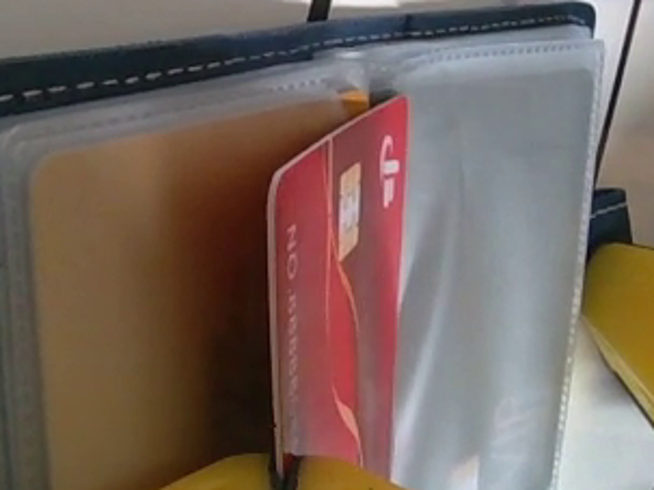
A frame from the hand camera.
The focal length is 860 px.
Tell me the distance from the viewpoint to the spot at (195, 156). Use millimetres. 91
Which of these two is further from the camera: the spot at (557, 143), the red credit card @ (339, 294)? spot at (557, 143)
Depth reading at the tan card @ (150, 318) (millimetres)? 89
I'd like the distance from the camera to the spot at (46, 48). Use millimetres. 88
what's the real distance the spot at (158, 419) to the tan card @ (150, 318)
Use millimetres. 11
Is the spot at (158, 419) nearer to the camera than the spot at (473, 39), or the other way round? spot at (158, 419)
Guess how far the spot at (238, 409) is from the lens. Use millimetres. 101
